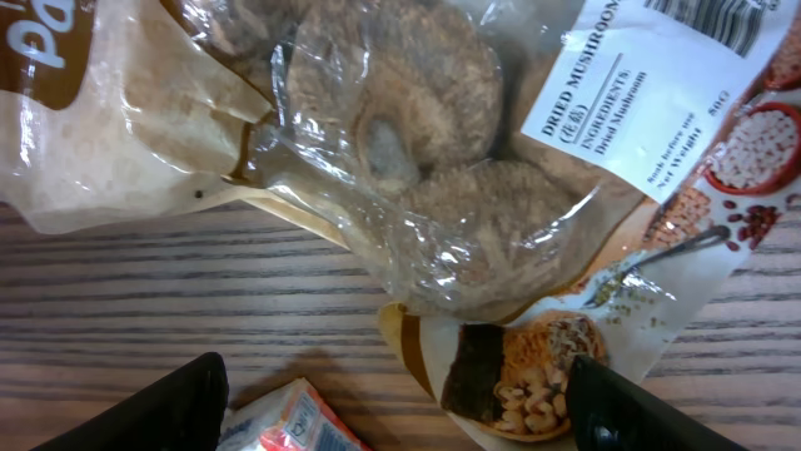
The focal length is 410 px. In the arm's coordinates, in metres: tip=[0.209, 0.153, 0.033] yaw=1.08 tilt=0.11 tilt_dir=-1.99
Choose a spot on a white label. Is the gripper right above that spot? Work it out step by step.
White label: at (663, 58)
Where the gripper would land: (401, 336)
Offset right in the picture ~ 0.052 m
Offset up in the picture ~ 0.069 m
Picture right, in the arm's axes = (cos(yaw), sin(yaw)) = (cos(1.08), sin(1.08)) = (0.471, 0.882)
Picture up, in the arm's axes = (-sin(yaw), cos(yaw)) = (-0.882, 0.471)
Move = offset right * picture right + offset up * picture up = 0.052 * (0.471, 0.882) + 0.069 * (-0.882, 0.471) = (-0.036, 0.078) m
Target = tip + move = (0.209, 0.153) + (-0.036, 0.078) = (0.173, 0.231) m
Distance to move = sqrt((-0.036)**2 + 0.078**2) = 0.086 m
Lined up (within 0.02 m)? 0.086 >= 0.02, so no
